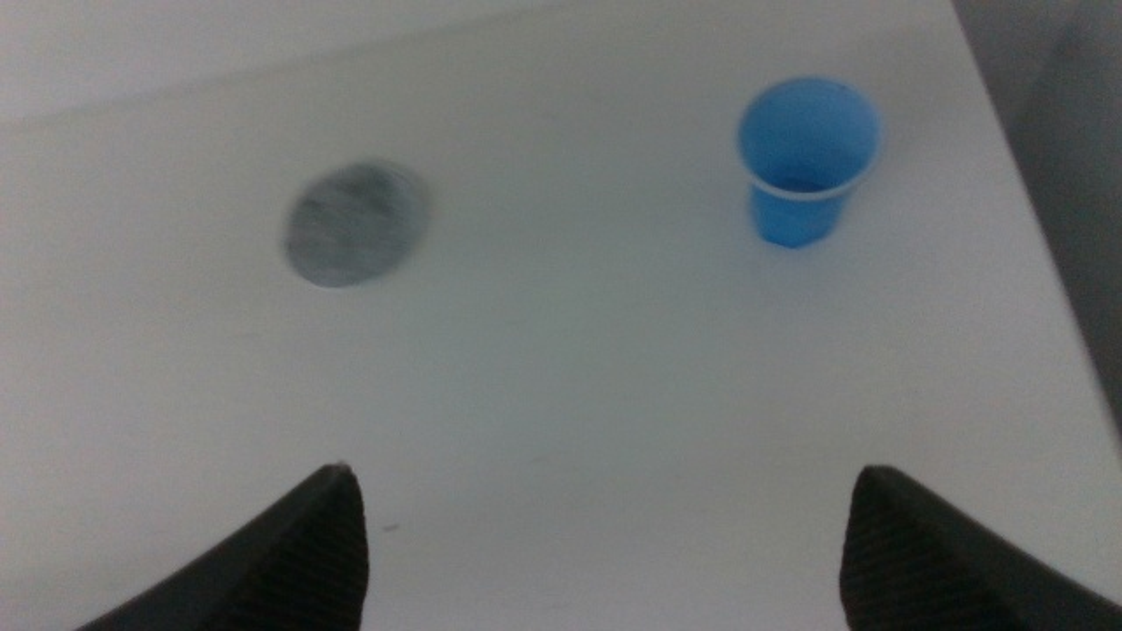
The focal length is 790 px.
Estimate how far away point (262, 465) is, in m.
0.464
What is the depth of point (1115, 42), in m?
0.561
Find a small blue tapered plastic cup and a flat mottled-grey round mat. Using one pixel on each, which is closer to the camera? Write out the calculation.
Small blue tapered plastic cup: pixel (805, 158), depth ~ 43.9 cm
Flat mottled-grey round mat: pixel (353, 223), depth ~ 52.4 cm
Comparison: 43.9 < 52.4
Closer to the camera: small blue tapered plastic cup
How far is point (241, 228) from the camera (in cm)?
54.2
